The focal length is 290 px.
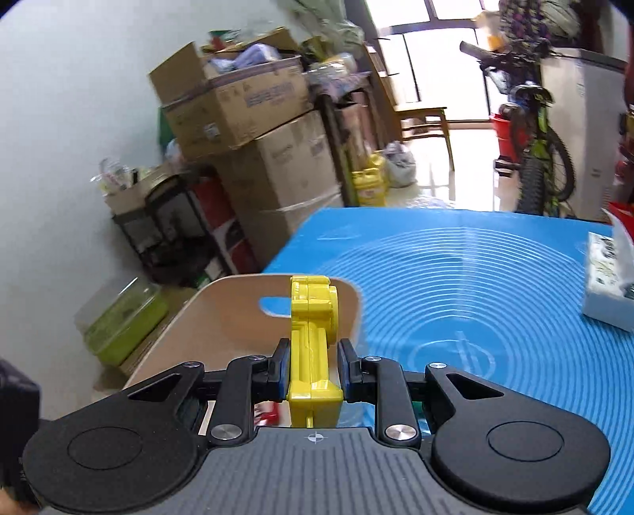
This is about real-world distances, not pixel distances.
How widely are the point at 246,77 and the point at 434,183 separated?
125.1 cm

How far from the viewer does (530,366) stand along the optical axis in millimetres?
250

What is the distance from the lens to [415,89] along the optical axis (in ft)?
7.48

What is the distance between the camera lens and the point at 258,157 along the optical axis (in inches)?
33.55

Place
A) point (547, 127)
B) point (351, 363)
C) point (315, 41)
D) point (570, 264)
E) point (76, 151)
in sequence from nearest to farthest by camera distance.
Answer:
point (351, 363) → point (570, 264) → point (547, 127) → point (76, 151) → point (315, 41)

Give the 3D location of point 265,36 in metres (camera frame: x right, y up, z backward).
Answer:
(-0.198, 0.948, -0.853)

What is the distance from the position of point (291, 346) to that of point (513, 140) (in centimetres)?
164.7

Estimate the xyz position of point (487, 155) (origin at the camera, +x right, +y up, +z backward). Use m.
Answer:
(1.230, 0.889, -1.731)

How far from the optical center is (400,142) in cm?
172.3

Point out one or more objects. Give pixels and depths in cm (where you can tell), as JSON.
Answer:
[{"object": "bicycle", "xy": [539, 146], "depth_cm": 63.2}, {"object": "yellow toy", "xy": [312, 325], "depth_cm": 12.7}, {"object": "white tissue box", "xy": [610, 285]}, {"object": "blue mat", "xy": [495, 285], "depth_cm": 35.0}]

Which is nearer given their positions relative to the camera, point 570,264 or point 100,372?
point 570,264

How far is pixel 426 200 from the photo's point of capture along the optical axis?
1459mm

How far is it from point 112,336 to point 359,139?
1.46 m

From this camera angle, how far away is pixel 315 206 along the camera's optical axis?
1.10 metres

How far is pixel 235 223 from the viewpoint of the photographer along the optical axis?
44.50 inches

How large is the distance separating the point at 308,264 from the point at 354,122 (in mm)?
1213

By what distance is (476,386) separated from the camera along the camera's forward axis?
2.90 inches

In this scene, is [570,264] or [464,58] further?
[464,58]
